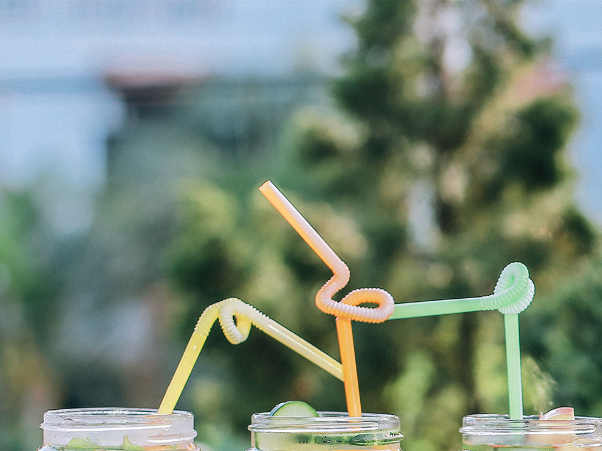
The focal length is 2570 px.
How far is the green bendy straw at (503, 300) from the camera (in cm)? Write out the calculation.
Edges: (514, 262), (514, 419)
True size ~ 6.6 cm
Size in pixels = 419 - 262 = 157 px
Distance = focal length * true size / size in pixels = 2570 * 6.6 / 157 = 108.0 cm
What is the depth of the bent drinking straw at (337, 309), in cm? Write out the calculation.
Edges: (269, 181), (361, 413)
True size ~ 10.4 cm
Size in pixels = sqrt((361 - 269)**2 + (413 - 181)**2) = 250 px
Distance = focal length * true size / size in pixels = 2570 * 10.4 / 250 = 106.9 cm
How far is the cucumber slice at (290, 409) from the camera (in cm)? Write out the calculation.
Edges: (268, 413), (318, 413)
True size ~ 2.1 cm
Size in pixels = 318 - 268 = 50 px
Distance = focal length * true size / size in pixels = 2570 * 2.1 / 50 = 107.9 cm
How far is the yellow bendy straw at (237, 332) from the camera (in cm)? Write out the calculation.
Edges: (158, 410), (343, 374)
True size ~ 7.9 cm
Size in pixels = sqrt((343 - 158)**2 + (410 - 374)**2) = 188 px
Distance = focal length * true size / size in pixels = 2570 * 7.9 / 188 = 108.0 cm
